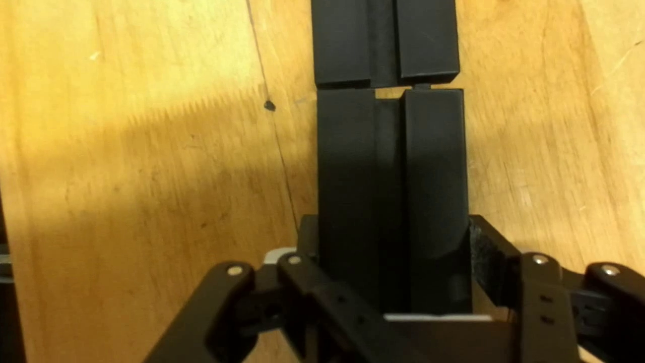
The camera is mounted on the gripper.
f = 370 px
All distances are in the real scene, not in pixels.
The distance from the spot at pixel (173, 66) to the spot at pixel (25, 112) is 8 cm.
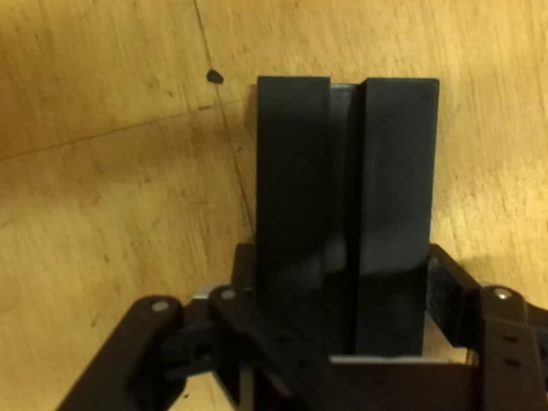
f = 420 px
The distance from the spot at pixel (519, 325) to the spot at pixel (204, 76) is 13 cm.
